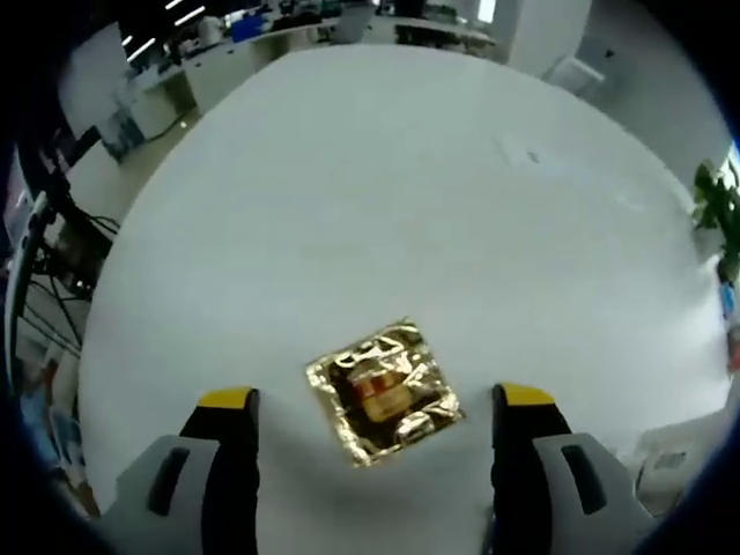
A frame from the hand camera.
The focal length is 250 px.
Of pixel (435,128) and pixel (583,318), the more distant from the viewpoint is pixel (435,128).
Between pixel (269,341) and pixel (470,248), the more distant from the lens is pixel (470,248).
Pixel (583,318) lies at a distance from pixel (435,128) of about 231 mm.
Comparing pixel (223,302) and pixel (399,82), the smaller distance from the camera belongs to pixel (223,302).
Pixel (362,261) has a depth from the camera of 154 mm.
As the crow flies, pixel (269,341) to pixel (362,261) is 75 mm.
